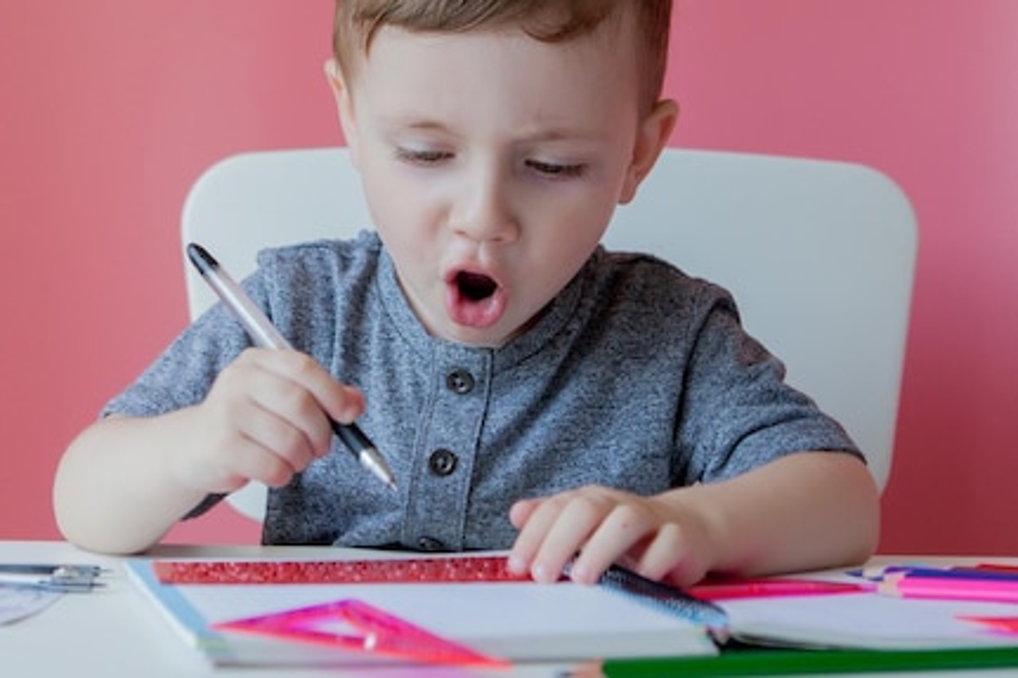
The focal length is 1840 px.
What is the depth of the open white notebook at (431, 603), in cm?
64.6
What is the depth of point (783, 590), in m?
0.784
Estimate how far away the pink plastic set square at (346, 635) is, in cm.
61.3
